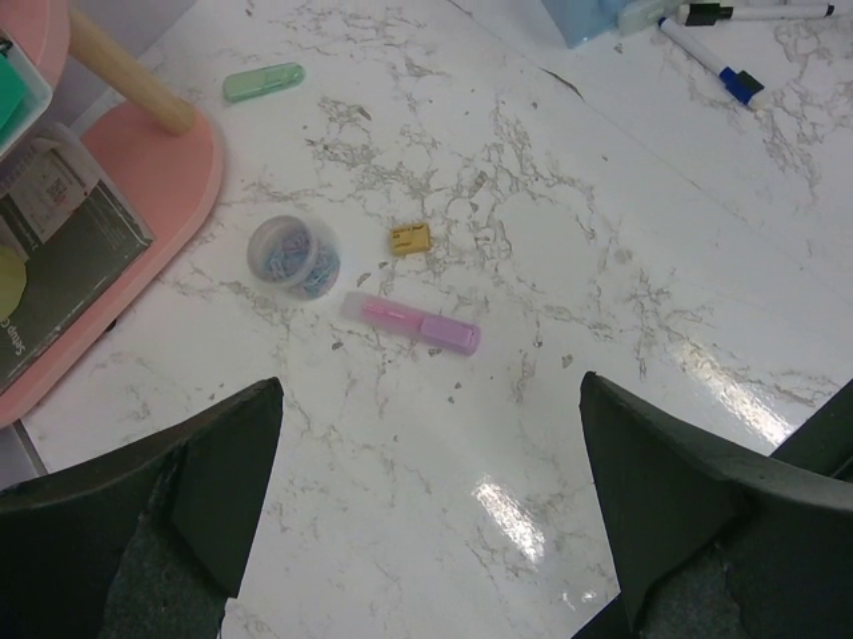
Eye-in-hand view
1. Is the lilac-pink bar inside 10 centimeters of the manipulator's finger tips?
No
